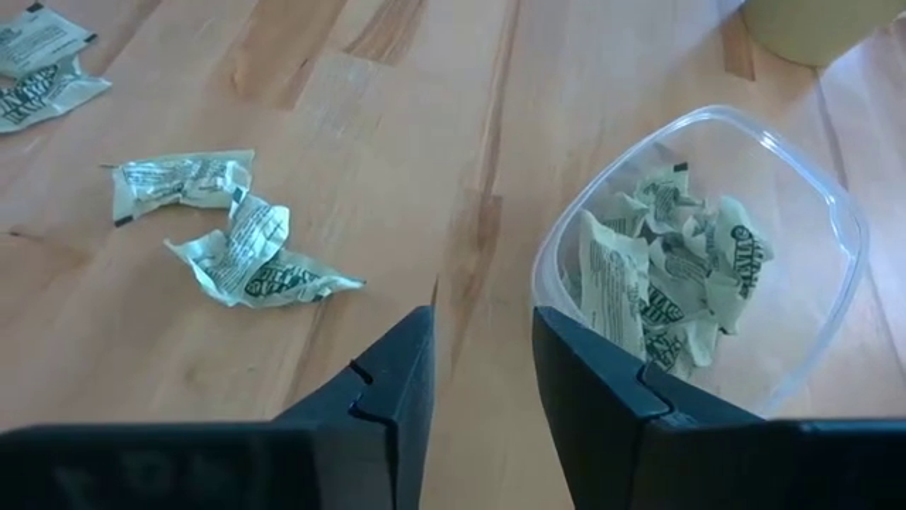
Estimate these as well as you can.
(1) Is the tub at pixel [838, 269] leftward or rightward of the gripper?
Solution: Confirmed: right.
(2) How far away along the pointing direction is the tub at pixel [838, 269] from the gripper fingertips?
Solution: About 12.6 centimeters.
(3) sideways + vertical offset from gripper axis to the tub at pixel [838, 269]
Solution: You'd move 19.3 centimeters right and 3.7 centimeters down.
